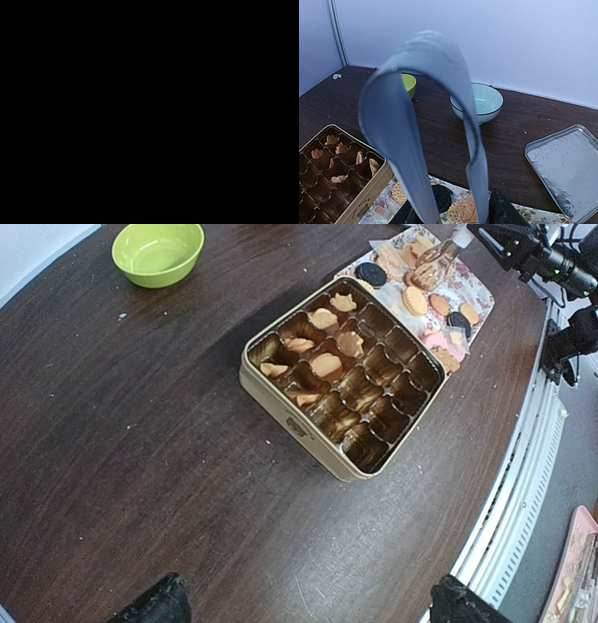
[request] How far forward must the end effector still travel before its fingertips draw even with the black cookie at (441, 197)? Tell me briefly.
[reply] 3.7 inches from the fingertips.
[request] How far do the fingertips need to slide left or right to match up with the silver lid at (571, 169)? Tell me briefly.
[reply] Around 8.8 inches right.
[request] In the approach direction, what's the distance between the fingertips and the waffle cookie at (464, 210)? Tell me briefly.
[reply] 2.9 inches along the approach axis.
